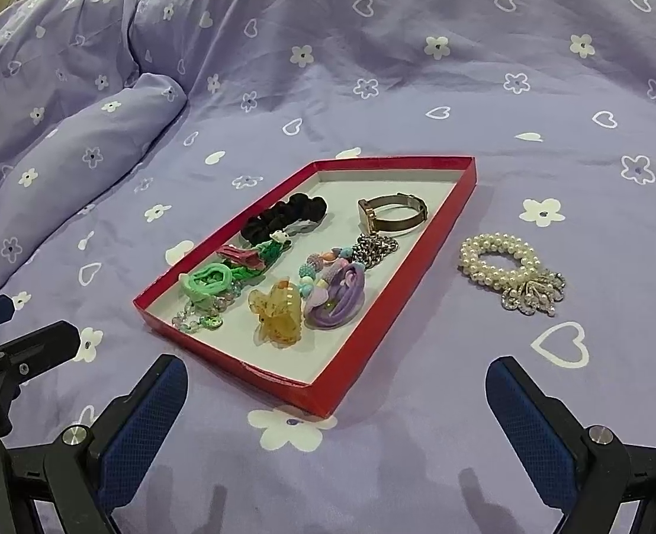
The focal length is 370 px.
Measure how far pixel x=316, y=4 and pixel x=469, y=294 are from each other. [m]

Estimated: 0.575 m.

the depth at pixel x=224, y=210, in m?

About 0.442 m.

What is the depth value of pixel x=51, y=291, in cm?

About 39.0 cm.

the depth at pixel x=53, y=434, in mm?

Estimated at 205 mm.

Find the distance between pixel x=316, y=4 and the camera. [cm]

52.4 cm, roughly.

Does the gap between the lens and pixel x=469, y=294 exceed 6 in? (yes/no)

Yes

